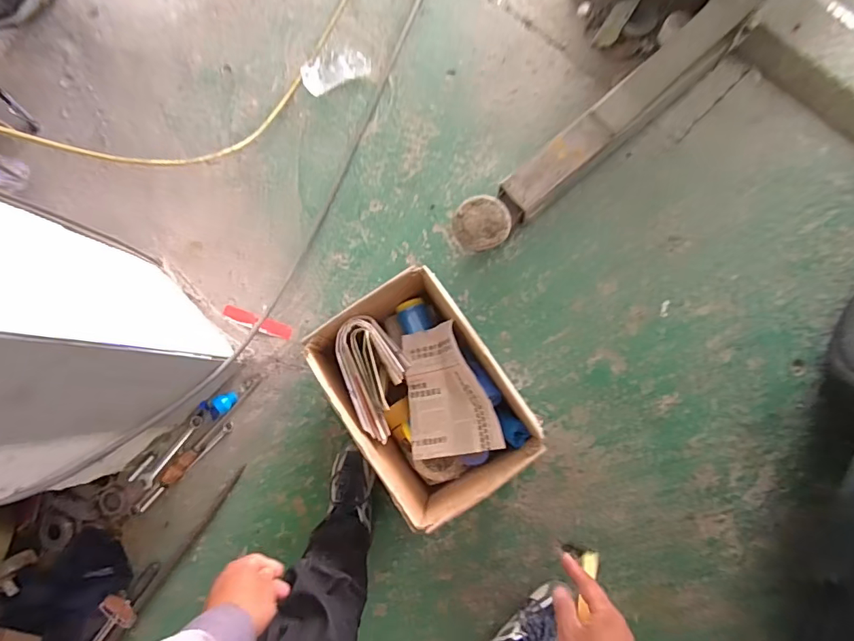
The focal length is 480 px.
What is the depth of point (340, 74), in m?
1.280
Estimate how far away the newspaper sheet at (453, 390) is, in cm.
97.3
